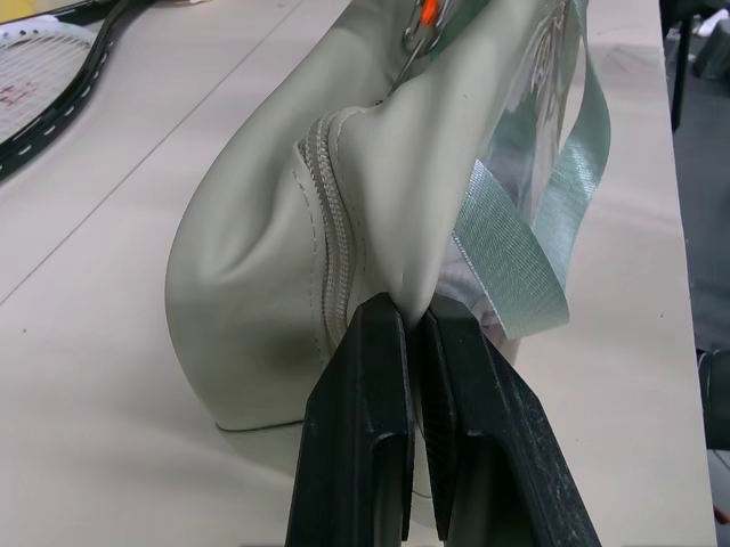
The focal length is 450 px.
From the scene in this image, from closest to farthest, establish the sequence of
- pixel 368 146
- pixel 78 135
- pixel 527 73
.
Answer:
pixel 368 146 → pixel 527 73 → pixel 78 135

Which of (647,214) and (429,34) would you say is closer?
(429,34)

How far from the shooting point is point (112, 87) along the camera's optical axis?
400mm

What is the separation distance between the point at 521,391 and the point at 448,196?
1.66 inches

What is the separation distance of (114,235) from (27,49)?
30.8 centimetres

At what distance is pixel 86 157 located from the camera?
33.6 centimetres

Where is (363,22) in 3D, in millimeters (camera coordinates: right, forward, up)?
(-1, 161, 92)

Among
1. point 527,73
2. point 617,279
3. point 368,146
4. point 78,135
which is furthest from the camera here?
point 78,135

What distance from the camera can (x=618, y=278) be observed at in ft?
0.82

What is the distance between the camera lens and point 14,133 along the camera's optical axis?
32.9 centimetres

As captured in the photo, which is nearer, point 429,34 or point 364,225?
point 364,225

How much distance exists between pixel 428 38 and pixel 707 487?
20.9cm

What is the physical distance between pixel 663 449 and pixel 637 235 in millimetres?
130

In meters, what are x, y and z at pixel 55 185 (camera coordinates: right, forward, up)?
(-0.225, 0.319, 0.065)

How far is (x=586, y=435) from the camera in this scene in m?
0.20

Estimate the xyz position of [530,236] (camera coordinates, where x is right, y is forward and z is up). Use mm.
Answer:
(44, 120, 10)

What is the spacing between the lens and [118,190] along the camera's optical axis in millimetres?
311

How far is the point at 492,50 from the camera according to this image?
0.11 m

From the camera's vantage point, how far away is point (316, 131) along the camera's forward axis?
10.8cm

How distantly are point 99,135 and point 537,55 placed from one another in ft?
1.13

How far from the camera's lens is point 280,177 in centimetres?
11.3

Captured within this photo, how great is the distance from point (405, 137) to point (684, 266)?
23.1 centimetres

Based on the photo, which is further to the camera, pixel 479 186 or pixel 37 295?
pixel 37 295
